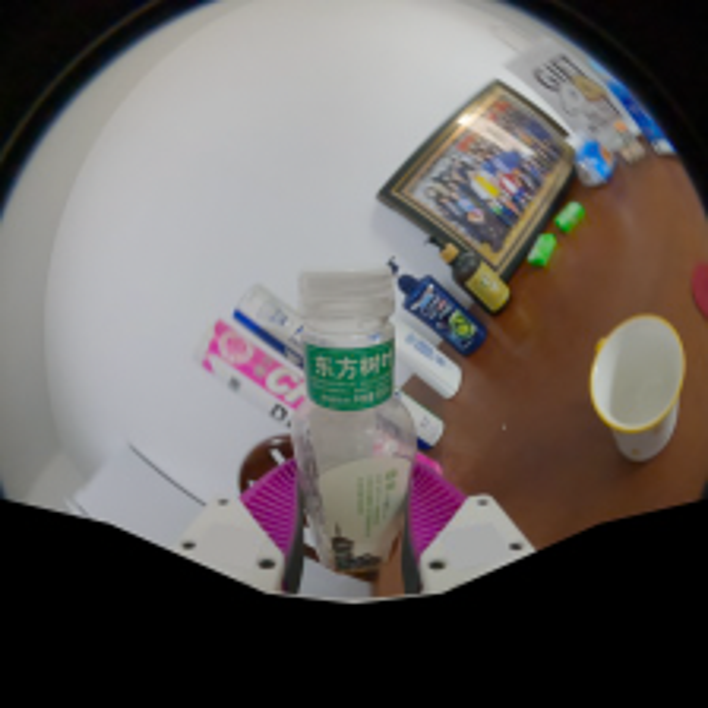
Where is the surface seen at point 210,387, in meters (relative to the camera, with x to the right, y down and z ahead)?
(-0.441, 0.105, 0.750)

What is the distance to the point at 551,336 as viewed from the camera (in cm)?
33.3

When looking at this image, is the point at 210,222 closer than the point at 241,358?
No

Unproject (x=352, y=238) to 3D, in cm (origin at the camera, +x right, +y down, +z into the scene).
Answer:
(-0.8, -26.5, 60.6)

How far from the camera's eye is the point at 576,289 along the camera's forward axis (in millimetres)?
318

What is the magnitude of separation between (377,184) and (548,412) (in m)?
0.580

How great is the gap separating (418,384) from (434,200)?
423 millimetres

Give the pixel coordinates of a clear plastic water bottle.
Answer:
(346, 396)

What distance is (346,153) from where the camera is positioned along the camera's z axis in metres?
0.536

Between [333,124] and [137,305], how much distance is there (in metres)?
0.780

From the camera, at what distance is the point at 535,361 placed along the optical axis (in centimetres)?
34.0

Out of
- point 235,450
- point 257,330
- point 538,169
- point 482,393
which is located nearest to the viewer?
point 257,330

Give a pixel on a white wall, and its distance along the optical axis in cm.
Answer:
(222, 159), 53.3 cm

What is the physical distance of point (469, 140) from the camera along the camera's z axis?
0.468m

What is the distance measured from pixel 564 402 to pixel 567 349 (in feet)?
0.271

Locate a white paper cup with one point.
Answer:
(643,380)

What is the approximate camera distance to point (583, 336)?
27.1 cm

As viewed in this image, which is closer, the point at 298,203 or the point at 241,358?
the point at 241,358

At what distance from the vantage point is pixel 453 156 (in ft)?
1.603

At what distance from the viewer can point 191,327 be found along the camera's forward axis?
687mm
